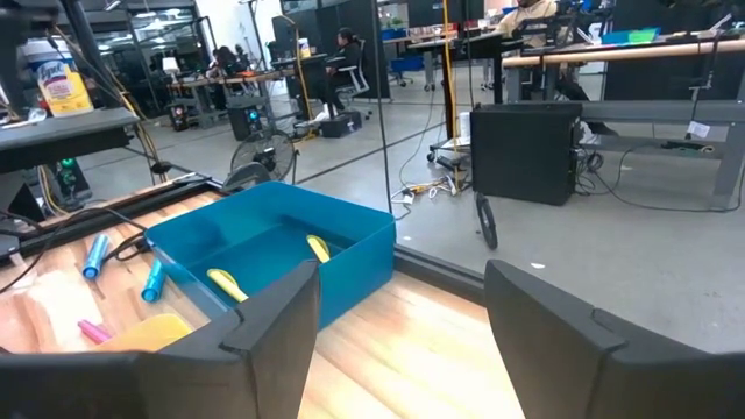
The lateral shift required before the jaws line up with the pink marker located at (91,331) is 29.9 cm left.
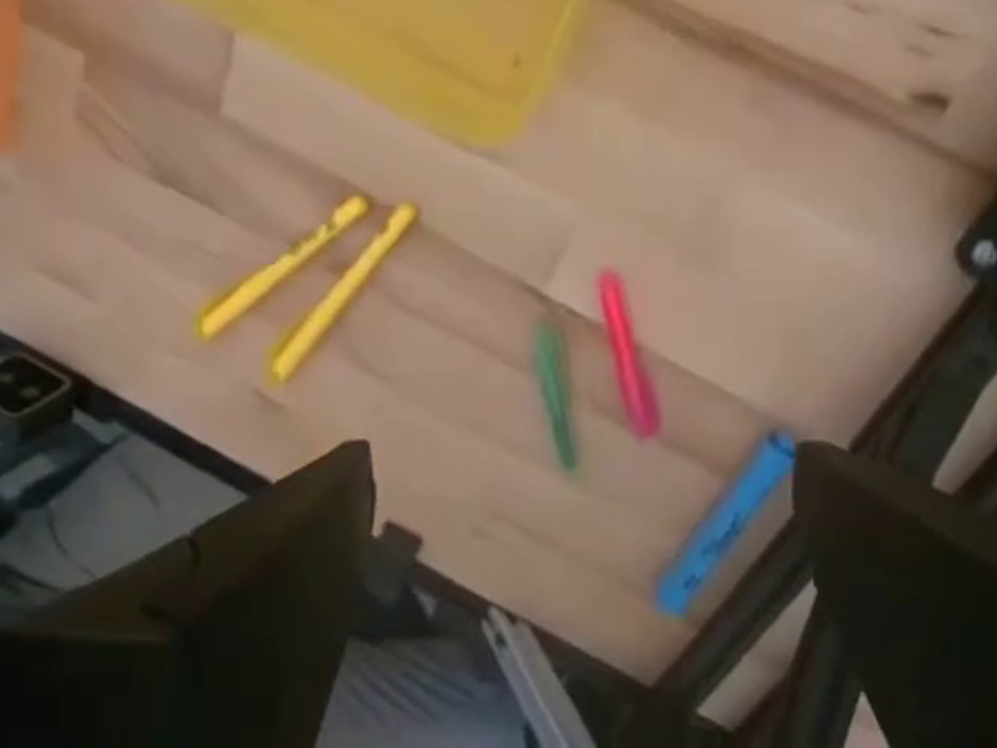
The lateral shift required before the jaws line up with the light blue marker located at (713,538) is 8.9 cm right.
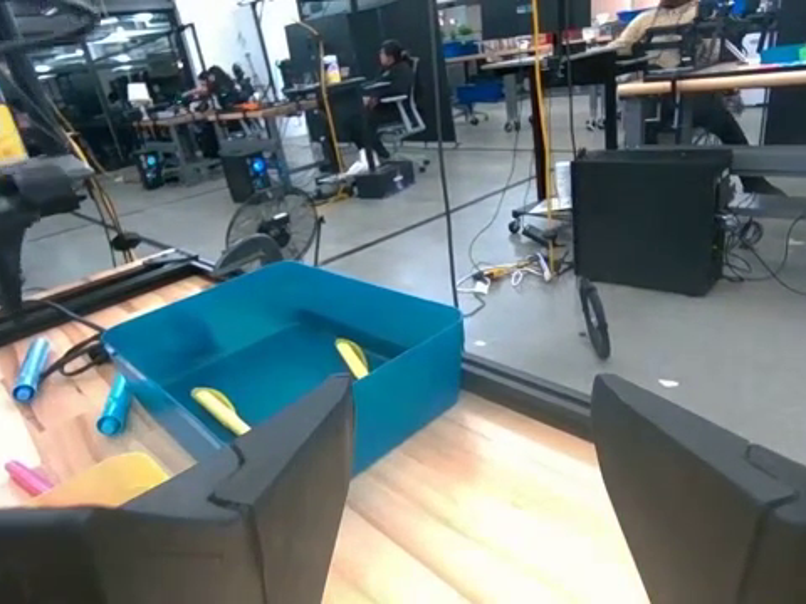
The lateral shift required before the jaws line up with the pink marker located at (29,479) is 29.3 cm left.
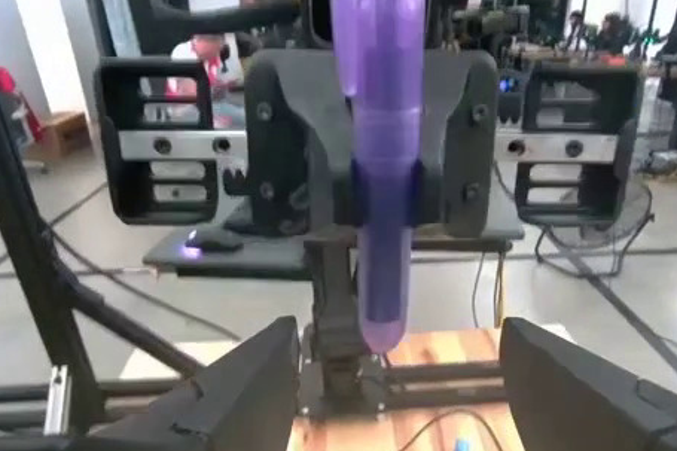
The lateral shift required before the jaws line up with the purple marker located at (390,14) is 0.5 cm left.
